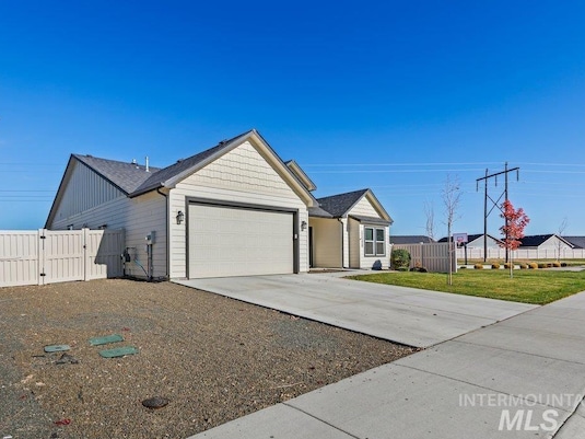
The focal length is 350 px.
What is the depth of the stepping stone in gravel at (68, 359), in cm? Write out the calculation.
Opposite edges: (55, 361), (78, 361)
True size ≈ 28.0 cm
Size in the image = 78 - 55 = 23 px
Depth = focal length · true size / size in the image = 350 · 28.0 / 23 = 426.1 cm
